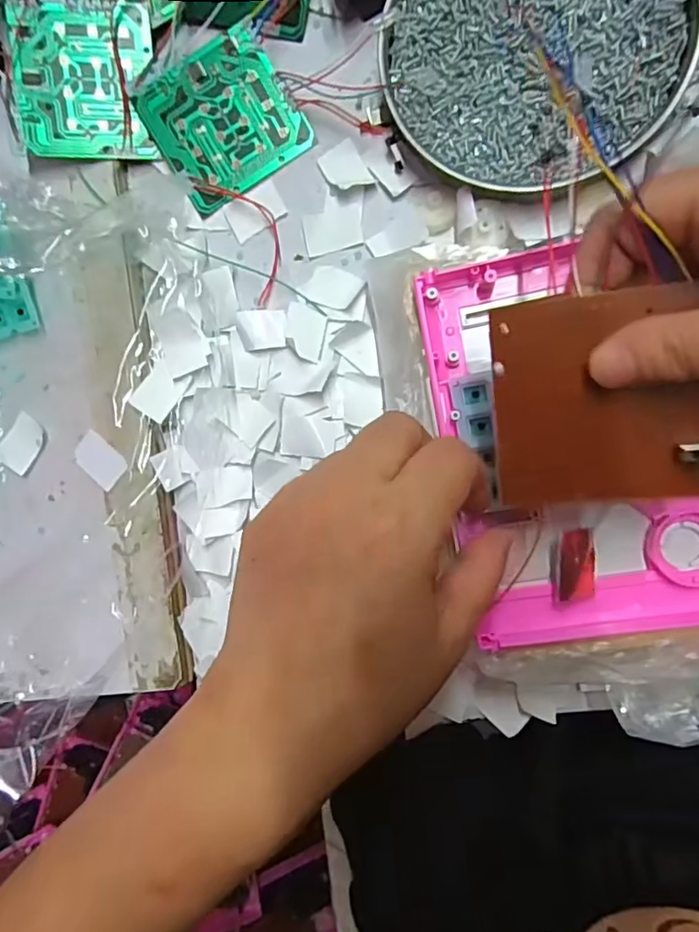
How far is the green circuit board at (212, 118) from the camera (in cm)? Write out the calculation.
Edge pixels: (171, 51), (255, 187)
Actual size ≈ 8.2 cm
Size in pixels = √((255 − 171)² + (187 − 51)²) = 160 px
Focal length ≈ 570 px
Depth = focal length × actual size / size in pixels = 570 × 8.2 / 160 = 29.2 cm
